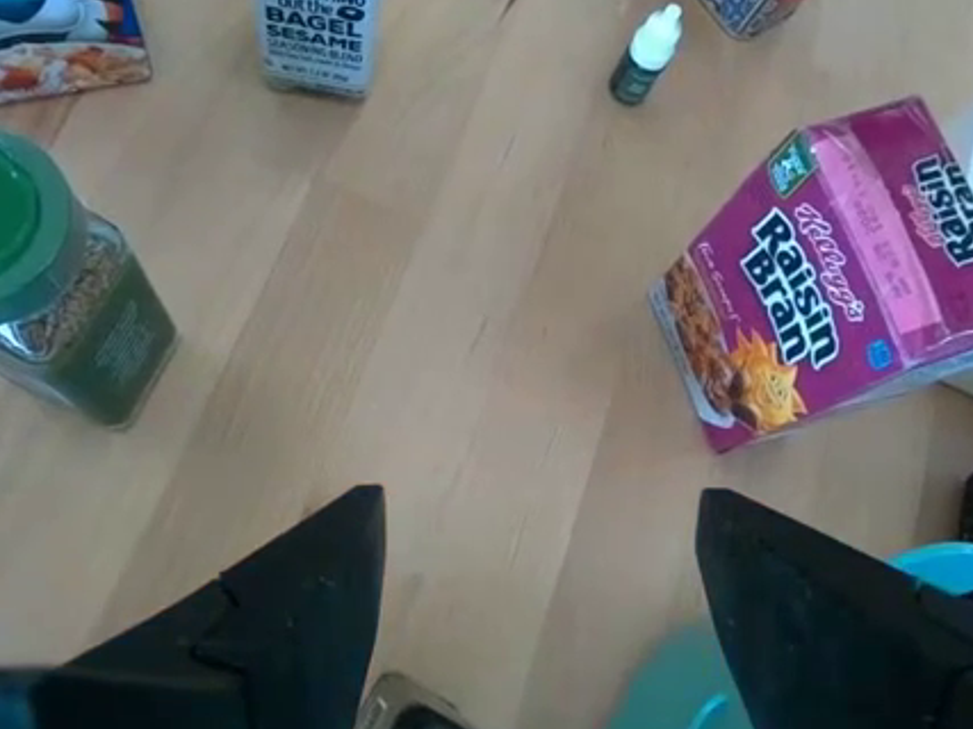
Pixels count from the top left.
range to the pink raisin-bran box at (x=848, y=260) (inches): 7
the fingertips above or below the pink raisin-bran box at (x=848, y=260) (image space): below
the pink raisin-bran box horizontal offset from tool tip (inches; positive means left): -3
